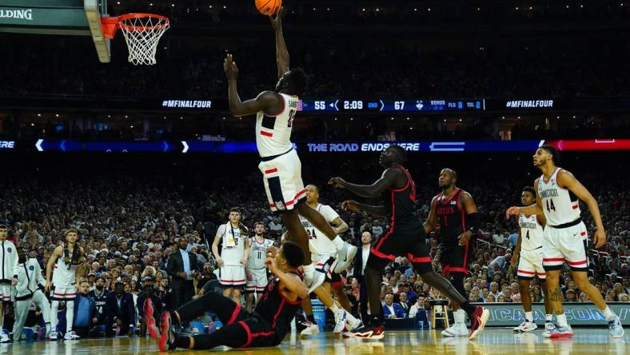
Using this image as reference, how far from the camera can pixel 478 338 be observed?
9.28m

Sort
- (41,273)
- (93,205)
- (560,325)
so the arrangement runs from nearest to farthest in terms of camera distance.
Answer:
(560,325) < (41,273) < (93,205)

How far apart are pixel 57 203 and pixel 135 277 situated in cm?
1690

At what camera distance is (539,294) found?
17.4 m

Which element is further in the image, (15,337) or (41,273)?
(41,273)

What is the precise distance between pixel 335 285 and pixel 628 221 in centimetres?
2106

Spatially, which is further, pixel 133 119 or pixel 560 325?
pixel 133 119

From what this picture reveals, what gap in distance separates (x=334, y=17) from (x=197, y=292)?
93.5ft

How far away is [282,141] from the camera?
911 centimetres

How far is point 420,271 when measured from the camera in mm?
9266

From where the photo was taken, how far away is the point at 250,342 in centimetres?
739

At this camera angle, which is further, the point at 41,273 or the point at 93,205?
the point at 93,205

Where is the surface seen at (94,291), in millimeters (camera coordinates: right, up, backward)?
(-4636, -2398, -15242)

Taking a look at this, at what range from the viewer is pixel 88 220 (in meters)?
27.5

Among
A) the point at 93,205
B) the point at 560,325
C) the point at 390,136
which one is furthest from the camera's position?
the point at 390,136

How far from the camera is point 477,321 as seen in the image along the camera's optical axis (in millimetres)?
8977

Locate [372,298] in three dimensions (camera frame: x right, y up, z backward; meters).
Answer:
(0.74, -1.54, -9.21)

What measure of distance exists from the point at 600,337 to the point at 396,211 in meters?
3.25

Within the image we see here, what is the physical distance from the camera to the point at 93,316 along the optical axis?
1478 centimetres

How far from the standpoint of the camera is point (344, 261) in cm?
1170

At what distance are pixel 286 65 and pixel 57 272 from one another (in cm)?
711

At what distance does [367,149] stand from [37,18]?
26344 millimetres

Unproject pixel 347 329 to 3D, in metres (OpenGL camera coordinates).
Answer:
(0.44, -2.07, -9.84)
